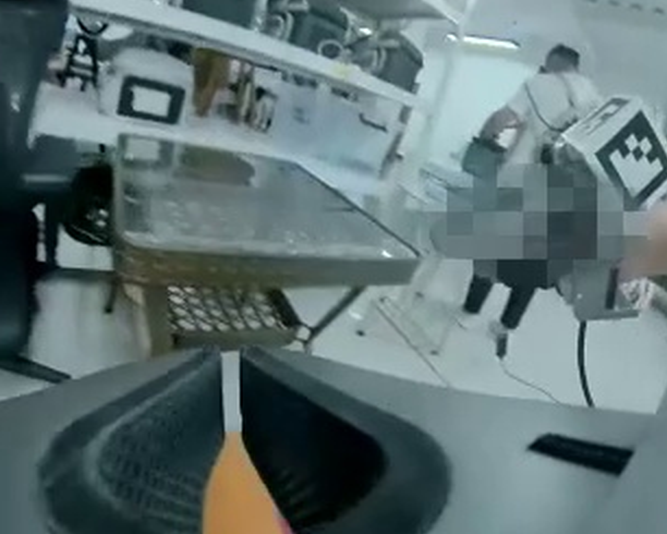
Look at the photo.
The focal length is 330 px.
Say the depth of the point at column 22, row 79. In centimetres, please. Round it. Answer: Roughly 44 centimetres
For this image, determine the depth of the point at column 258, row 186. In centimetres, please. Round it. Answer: Roughly 77 centimetres
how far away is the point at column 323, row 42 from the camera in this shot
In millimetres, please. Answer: Roughly 1082 millimetres
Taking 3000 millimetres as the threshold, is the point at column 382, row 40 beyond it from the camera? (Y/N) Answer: N
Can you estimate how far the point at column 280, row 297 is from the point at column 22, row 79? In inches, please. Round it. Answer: Roughly 35 inches
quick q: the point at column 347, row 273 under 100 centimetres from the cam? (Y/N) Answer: Y
